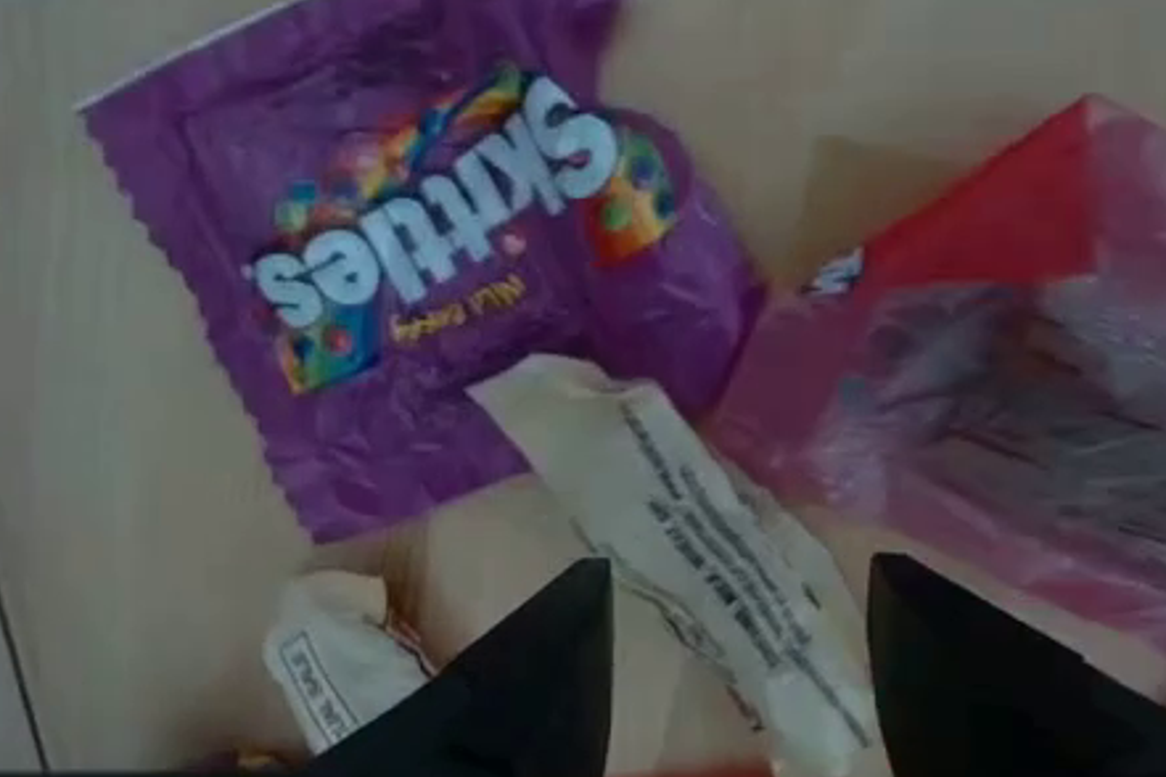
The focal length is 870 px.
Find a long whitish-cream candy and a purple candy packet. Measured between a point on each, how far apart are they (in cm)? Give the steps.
Long whitish-cream candy: pixel (733, 585), depth ≈ 12.1 cm
Purple candy packet: pixel (424, 220), depth ≈ 12.1 cm
Gap in the image plane ≈ 6.7 cm
Depth gap = 12.1 − 12.1 = 0.0 cm
Distance = √(gap in the image plane² + depth gap²) = √(6.7² + 0.0²) = 6.7 cm
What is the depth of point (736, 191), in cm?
12.0
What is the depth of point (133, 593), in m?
0.144
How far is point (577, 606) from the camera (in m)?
0.089
